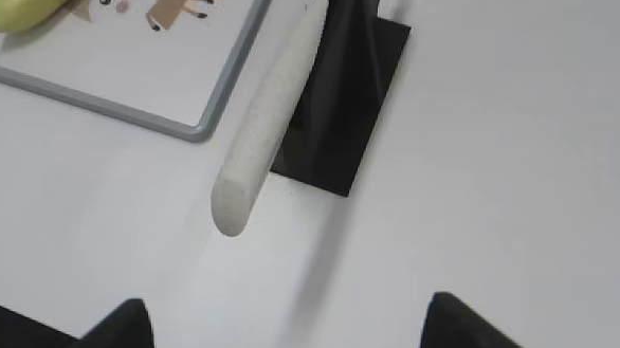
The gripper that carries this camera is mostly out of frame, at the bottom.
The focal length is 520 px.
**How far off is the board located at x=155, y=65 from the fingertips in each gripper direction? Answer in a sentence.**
It's 10.0 cm to the left, 2.1 cm up and 33.5 cm forward.

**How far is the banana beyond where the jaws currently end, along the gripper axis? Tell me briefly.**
Looks like 34.5 cm.

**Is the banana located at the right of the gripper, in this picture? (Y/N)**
N

